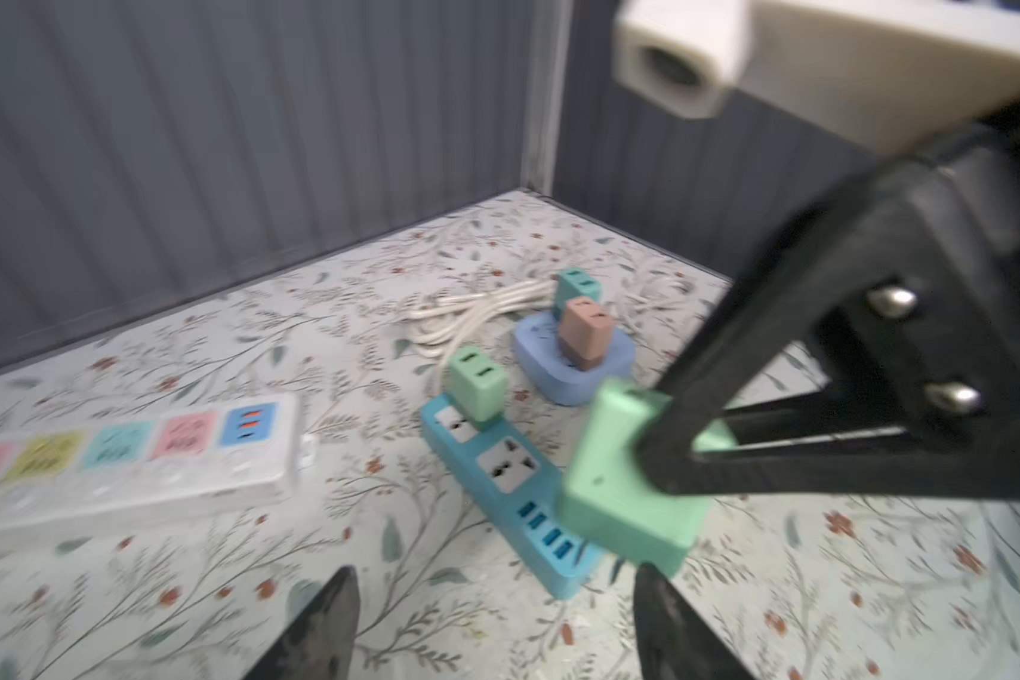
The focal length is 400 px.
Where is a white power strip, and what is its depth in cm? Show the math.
Position in the image: (107, 472)
Edge pixels: (102, 422), (118, 532)
Size in pixels = √((118 − 102)² + (532 − 422)²) = 111 px
True size ≈ 7.8 cm
Distance from the camera = focal length × true size ÷ size in pixels = 400 × 7.8 ÷ 111 = 28.1 cm
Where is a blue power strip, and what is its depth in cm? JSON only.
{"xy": [511, 490], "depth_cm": 26.7}
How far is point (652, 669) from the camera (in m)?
0.08
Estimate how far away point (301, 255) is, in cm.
55.2
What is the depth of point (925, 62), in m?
0.08
